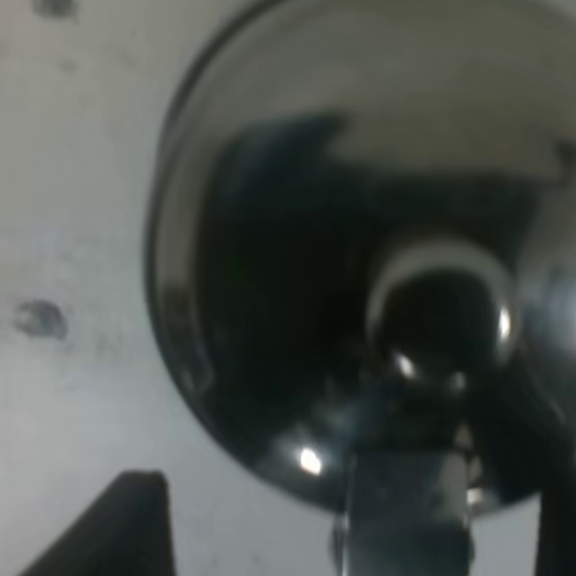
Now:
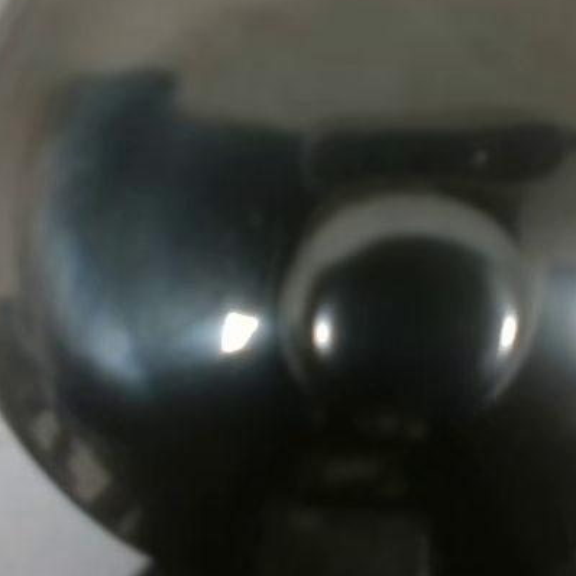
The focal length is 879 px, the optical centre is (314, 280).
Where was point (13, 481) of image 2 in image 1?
[85, 421]
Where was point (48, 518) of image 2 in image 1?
[113, 456]
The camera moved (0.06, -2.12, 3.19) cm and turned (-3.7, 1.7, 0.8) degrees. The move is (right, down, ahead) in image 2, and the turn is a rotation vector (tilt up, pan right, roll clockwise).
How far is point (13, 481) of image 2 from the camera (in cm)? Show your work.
Same point in image 1: (85, 421)
Lens distortion: small
With the camera's turn undone = (85, 421) rotated by (3.7, -1.7, -0.8) degrees = (61, 368)
Disparity in y = 368 - 481 = -113 px
Pixels from centre = 368 - 280 = 88 px
Depth = (focal length * move down - pixels from centre * move ahead) / disparity = (879 * (-2.12) - 88 * 3.19) / (-113) = (-1863.48 - 280.72) / (-113) = -2144.2 / (-113) = 19.0 cm
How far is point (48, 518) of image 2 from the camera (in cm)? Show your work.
Same point in image 1: (113, 456)
Lens distortion: small
With the camera's turn undone = (113, 456) rotated by (3.7, -1.7, -0.8) degrees = (90, 402)
Disparity in y = 402 - 518 = -116 px
Pixels from centre = 402 - 280 = 122 px
Depth = (focal length * move down - pixels from centre * move ahead) / disparity = (879 * (-2.12) - 122 * 3.19) / (-116) = (-1863.48 - 389.18) / (-116) = -2252.66 / (-116) = 19.4 cm
